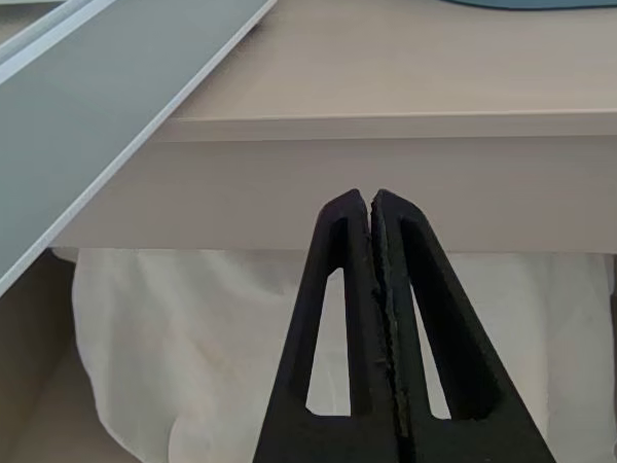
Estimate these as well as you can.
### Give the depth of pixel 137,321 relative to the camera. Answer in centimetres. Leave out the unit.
63.4

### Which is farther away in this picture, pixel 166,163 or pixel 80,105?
pixel 166,163

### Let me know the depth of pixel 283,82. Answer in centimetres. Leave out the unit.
38.4

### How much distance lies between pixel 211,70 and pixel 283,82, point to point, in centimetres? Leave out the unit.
4.1

